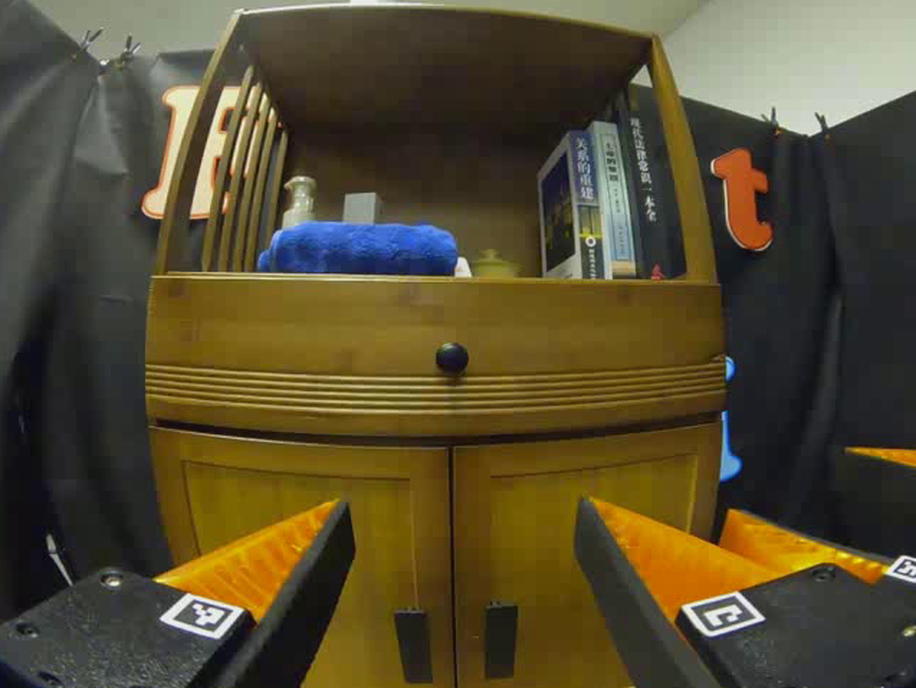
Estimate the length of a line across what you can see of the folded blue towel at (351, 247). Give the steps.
True size ≈ 18.0 cm
Edge pixels: (268, 246), (458, 250)
Apparent size = √((458 − 268)² + (250 − 246)²) = 190 px
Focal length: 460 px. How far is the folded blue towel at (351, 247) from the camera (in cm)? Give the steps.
Distance from the camera = focal length × true size / apparent size = 460 × 18.0 / 190 = 43.6 cm
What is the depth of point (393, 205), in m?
0.751
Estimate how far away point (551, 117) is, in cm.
72.5
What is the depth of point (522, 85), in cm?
64.4
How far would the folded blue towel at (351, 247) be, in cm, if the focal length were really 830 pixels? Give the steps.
Distance from the camera = focal length × true size / apparent size = 830 × 18.0 / 190 = 78.6 cm
